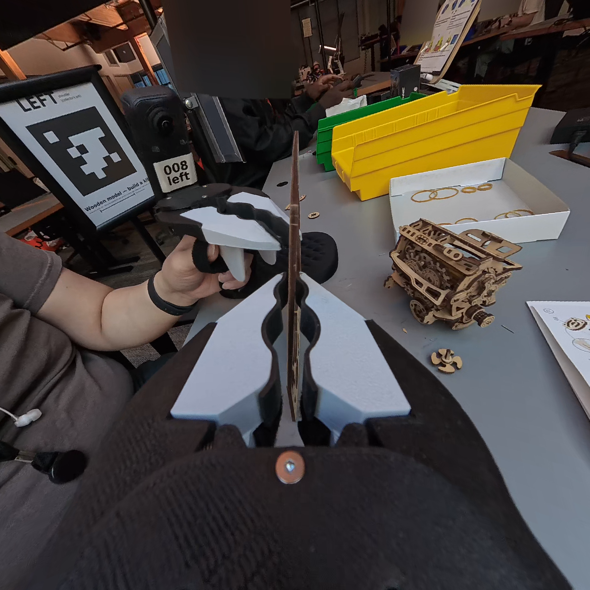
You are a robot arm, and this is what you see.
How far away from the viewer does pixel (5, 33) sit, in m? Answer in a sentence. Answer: In camera coordinates, pixel (5, 33) has a depth of 3.727 meters.
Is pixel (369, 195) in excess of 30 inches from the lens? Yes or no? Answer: no
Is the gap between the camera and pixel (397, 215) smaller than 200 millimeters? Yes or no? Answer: no
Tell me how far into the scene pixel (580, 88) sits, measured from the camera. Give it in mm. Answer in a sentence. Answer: Pixel (580, 88) appears at a camera distance of 2721 millimeters.
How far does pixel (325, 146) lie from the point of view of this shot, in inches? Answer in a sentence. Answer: Pixel (325, 146) sits 25.7 inches from the camera.
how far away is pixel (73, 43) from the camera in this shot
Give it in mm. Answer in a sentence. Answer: Pixel (73, 43) is at a depth of 4825 millimeters.
